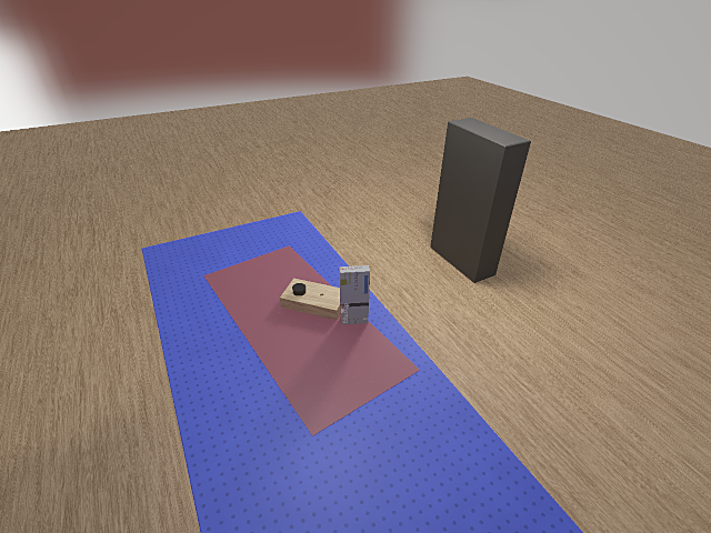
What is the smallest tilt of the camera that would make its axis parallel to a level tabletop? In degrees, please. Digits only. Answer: 36
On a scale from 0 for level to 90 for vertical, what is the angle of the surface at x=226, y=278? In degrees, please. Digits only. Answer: 0
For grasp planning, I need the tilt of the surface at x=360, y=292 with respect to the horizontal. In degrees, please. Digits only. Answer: 90
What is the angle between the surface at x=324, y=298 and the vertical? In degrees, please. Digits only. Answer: 89
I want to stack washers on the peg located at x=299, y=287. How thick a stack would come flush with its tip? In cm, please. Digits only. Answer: 1.6
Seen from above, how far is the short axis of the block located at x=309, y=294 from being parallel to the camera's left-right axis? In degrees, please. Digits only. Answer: 73
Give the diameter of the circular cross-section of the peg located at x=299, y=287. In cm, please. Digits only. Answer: 3.5
